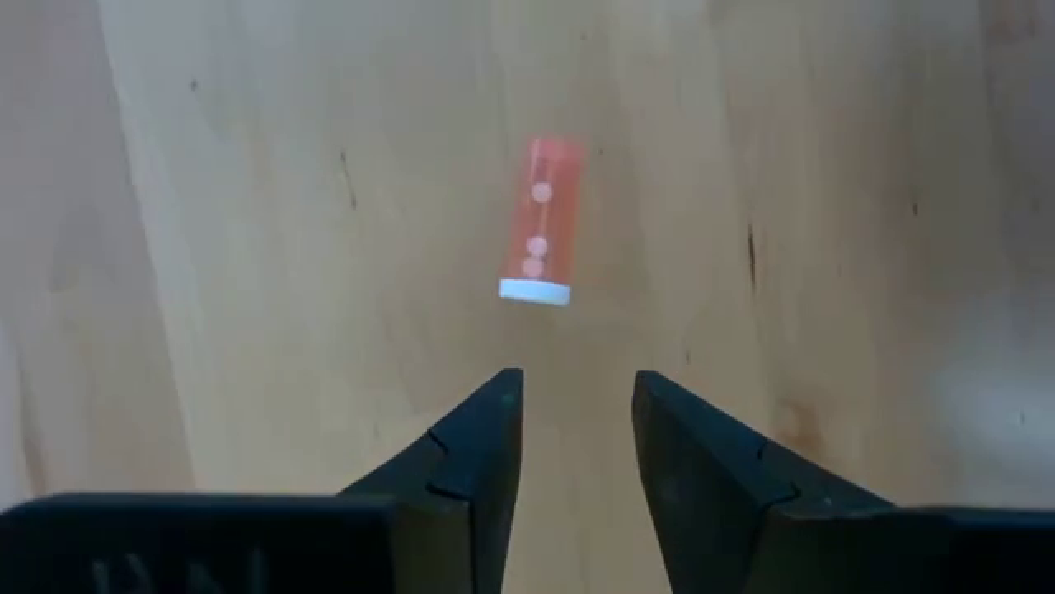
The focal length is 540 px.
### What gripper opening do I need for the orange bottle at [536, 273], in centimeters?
2.4

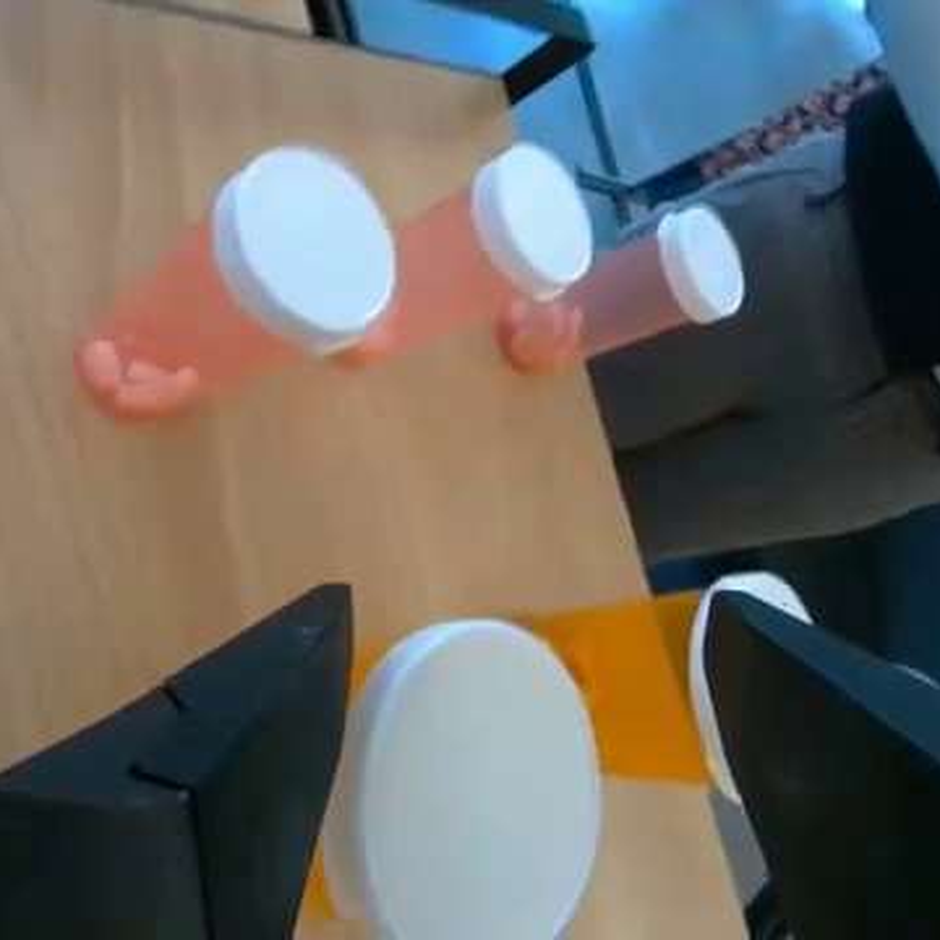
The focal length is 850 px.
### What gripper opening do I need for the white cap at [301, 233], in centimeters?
3.0

